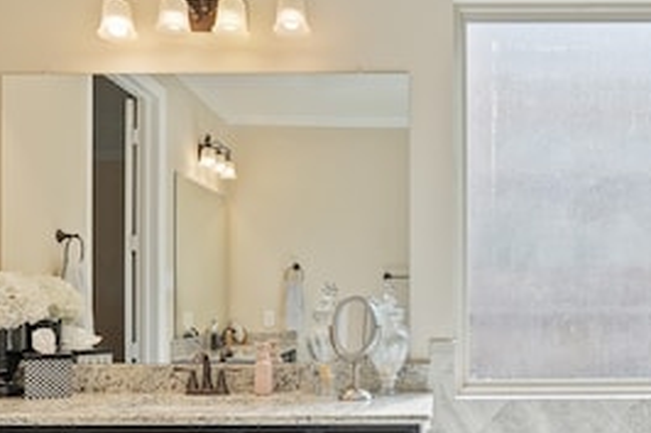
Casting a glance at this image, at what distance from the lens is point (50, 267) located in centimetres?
280

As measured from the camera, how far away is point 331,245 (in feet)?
8.58

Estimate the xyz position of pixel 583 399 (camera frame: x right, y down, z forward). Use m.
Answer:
(0.92, 0.65, 2.28)

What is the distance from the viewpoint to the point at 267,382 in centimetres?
249

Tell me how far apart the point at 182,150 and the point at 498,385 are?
1466 mm

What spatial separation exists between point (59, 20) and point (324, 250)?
129cm

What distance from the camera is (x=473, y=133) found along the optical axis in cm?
267

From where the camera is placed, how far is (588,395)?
7.65 feet

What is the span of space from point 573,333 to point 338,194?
3.36ft

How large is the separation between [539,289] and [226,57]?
145 cm

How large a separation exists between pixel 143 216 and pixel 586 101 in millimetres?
1721

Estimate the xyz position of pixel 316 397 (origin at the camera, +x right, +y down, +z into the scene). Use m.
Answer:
(-0.02, 0.64, 2.41)

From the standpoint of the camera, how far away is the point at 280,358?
102 inches

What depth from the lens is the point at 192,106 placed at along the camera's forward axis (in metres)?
2.82

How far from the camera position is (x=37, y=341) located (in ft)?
8.51

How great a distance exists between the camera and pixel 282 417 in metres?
2.03

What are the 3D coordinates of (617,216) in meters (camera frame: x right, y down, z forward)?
(1.11, -0.01, 2.50)

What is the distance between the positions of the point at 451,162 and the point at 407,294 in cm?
51
